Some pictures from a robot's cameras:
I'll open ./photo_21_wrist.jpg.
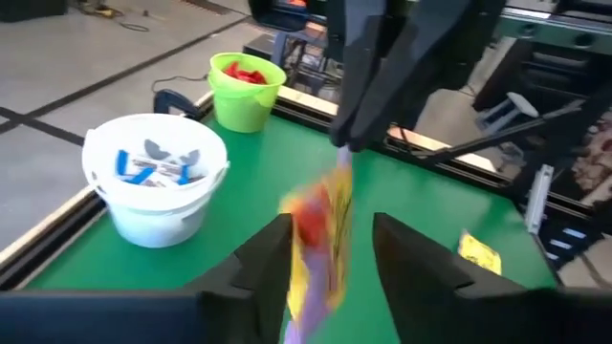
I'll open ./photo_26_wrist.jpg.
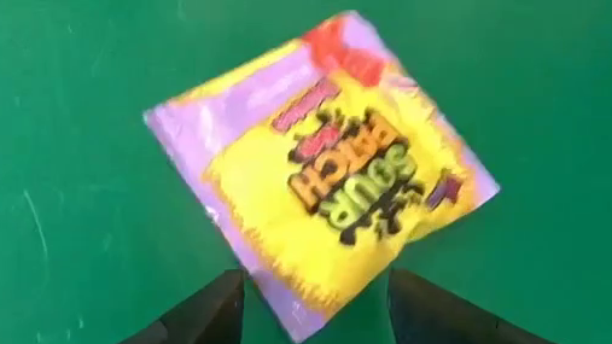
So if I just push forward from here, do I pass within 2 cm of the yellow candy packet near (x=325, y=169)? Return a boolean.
false
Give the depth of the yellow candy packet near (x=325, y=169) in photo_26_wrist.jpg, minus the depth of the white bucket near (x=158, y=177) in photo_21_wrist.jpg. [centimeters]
-28.1
